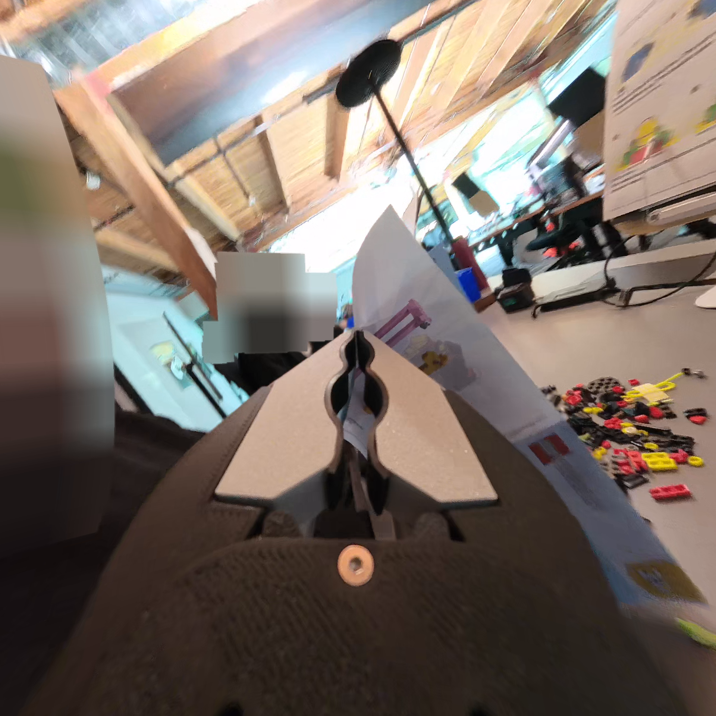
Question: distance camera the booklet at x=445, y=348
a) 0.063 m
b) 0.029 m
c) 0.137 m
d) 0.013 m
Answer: c) 0.137 m

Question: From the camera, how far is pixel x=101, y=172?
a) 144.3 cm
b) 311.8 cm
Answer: b) 311.8 cm

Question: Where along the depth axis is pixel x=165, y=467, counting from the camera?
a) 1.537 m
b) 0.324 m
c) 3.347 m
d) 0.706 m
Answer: b) 0.324 m

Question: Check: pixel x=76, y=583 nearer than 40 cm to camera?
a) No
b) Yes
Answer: b) Yes

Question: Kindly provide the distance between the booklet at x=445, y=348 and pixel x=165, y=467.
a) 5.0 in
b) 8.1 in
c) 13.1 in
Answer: c) 13.1 in

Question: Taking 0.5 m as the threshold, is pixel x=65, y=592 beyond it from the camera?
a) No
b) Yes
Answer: a) No

